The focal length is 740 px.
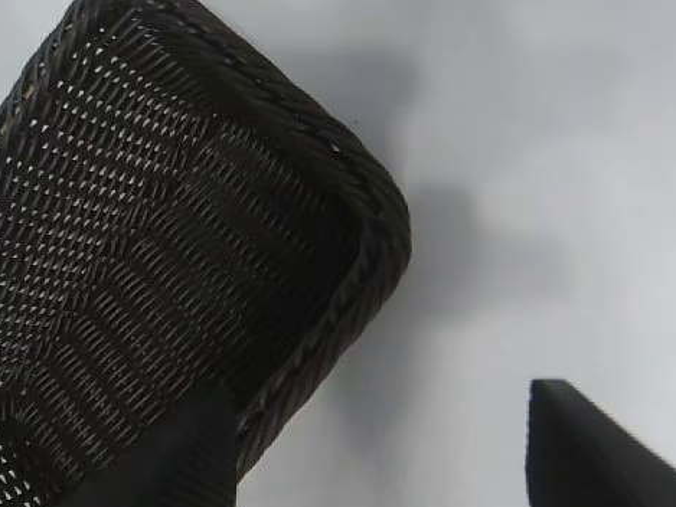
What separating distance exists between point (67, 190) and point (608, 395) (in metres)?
0.267

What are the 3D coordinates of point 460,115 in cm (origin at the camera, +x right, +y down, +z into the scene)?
(5.9, -6.6, 35.2)

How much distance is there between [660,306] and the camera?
0.302 m

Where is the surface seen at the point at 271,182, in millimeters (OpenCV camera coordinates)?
(-33, -36, 374)

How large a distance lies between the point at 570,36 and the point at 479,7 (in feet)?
0.156

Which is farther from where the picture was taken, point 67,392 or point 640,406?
point 67,392

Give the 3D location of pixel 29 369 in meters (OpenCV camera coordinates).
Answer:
(-0.159, 0.060, 0.391)

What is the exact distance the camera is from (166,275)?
388 millimetres

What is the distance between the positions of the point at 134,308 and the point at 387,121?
0.164 metres

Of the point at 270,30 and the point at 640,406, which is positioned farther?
the point at 270,30

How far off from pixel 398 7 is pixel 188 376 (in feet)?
0.705

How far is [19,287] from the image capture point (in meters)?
0.375

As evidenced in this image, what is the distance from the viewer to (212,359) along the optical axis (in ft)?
1.218

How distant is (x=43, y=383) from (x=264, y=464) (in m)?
0.128

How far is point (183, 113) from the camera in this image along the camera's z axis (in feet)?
1.262

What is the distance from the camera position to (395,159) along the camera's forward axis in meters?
0.361

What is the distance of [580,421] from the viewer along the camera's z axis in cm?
10.0

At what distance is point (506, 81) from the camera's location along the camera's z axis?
1.138 feet

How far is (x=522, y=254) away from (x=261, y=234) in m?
0.128

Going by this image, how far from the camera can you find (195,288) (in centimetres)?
38.0
